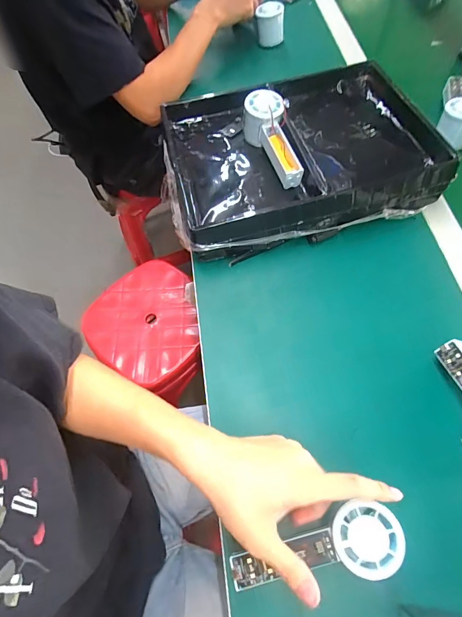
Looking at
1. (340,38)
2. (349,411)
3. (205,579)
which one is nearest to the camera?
(349,411)

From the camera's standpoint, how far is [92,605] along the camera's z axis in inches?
13.49

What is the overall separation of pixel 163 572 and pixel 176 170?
0.558 metres

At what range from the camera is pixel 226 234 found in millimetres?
470

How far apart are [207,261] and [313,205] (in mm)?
162

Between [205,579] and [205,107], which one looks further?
[205,107]

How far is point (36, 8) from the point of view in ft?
1.880

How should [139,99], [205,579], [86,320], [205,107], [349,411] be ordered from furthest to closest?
1. [86,320]
2. [139,99]
3. [205,107]
4. [205,579]
5. [349,411]

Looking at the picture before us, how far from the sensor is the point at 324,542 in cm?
32.2

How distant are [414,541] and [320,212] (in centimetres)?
38.5

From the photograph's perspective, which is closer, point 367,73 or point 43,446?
point 43,446

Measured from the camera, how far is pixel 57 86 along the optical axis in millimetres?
742

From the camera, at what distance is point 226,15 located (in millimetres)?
681

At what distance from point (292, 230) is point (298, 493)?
12.72 inches

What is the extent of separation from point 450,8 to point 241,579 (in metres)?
1.464

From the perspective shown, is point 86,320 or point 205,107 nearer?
point 205,107

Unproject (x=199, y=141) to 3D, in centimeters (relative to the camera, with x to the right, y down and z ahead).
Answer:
(-5.2, -27.5, 58.2)

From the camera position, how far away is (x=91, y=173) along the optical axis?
956mm

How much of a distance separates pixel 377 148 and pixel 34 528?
0.607 m

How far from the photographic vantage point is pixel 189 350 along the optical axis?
77.9 cm

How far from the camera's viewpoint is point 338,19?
94.4cm

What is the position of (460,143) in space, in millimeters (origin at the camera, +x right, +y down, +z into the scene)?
(376, -272, 582)

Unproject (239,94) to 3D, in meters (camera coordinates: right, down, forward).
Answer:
(0.014, -0.352, 0.579)
